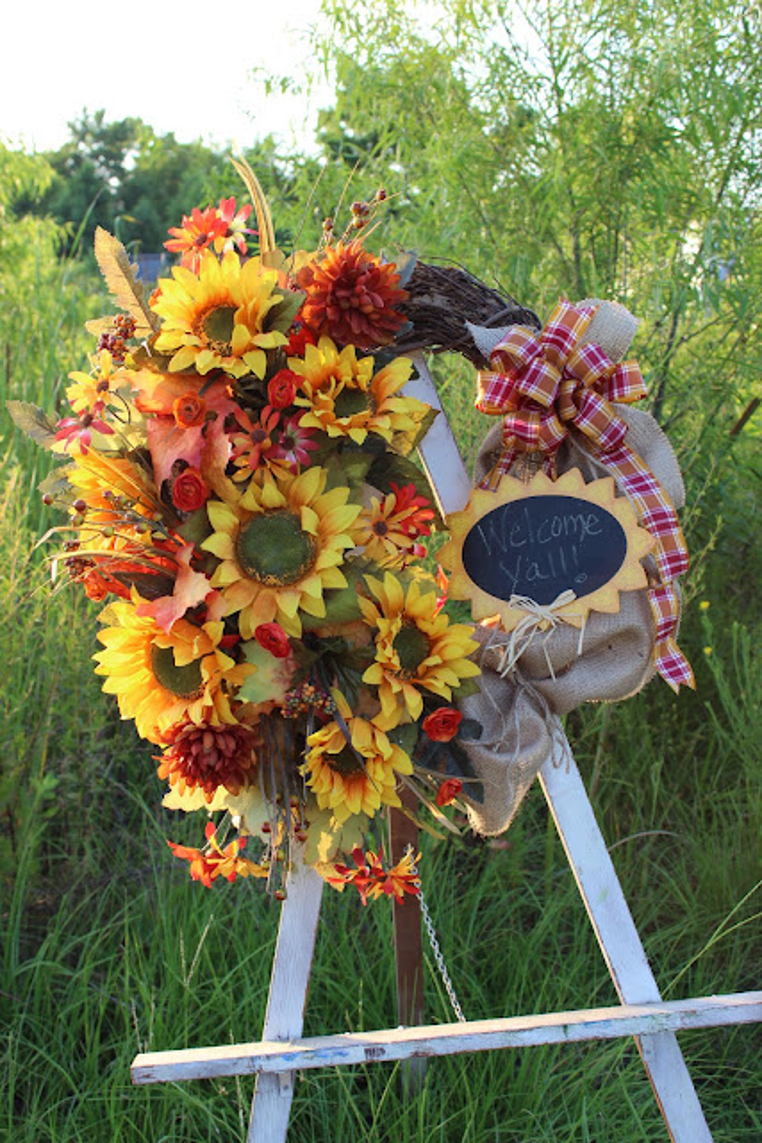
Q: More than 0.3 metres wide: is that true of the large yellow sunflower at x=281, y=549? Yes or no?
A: no
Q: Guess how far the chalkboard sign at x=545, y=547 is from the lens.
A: Looks like 1.3 metres.
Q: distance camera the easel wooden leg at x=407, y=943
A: Maybe 1.6 metres.
